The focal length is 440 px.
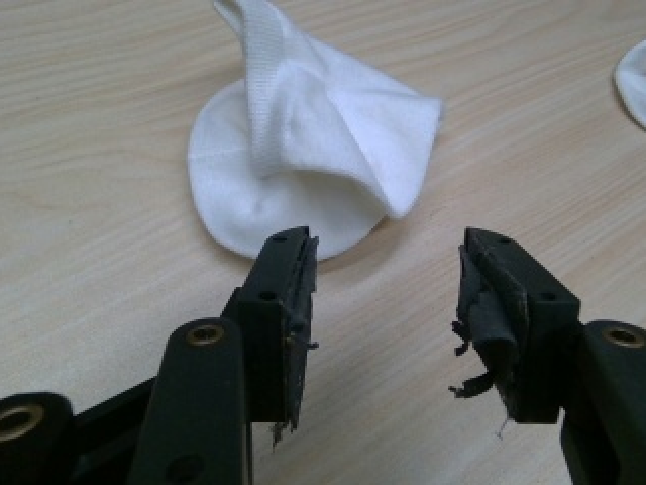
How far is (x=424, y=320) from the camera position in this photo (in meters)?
0.143

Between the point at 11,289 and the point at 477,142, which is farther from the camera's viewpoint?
the point at 477,142

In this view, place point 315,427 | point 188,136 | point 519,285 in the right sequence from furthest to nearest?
point 188,136 > point 315,427 > point 519,285

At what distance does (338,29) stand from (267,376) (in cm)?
19.5

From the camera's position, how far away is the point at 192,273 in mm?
142

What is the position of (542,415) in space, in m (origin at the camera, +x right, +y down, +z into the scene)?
(0.039, 0.031, 0.075)

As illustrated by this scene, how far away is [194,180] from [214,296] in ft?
0.128

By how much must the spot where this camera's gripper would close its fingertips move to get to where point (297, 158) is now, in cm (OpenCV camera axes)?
(-2.4, -3.2, 1.8)

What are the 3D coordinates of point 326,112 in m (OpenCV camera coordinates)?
(0.001, -0.042, 0.140)

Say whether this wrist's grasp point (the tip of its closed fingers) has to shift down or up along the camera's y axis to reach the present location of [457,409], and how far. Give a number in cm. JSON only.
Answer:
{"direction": "down", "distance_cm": 4.2}

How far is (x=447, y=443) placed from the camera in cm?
12.4

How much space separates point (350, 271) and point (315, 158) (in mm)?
41

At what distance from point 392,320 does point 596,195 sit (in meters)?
0.113

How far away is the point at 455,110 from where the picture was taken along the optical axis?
0.651ft

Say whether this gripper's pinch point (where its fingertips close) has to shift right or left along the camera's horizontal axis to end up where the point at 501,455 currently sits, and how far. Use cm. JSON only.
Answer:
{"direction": "right", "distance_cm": 3.5}

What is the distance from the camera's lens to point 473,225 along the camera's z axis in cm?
16.5

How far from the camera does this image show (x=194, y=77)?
0.619 feet

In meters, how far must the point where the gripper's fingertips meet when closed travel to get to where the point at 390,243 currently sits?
0.045

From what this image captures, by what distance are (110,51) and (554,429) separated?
0.221 meters

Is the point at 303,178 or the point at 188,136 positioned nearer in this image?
the point at 303,178

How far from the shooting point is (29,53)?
185 mm

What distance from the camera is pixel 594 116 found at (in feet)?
0.684

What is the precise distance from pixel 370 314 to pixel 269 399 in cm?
7.0

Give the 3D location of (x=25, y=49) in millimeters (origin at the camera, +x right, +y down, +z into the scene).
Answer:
(-121, -79, 185)

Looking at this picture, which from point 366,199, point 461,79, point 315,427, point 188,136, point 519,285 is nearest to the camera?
point 519,285

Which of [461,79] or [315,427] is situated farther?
[461,79]

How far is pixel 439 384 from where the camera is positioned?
5.20 inches
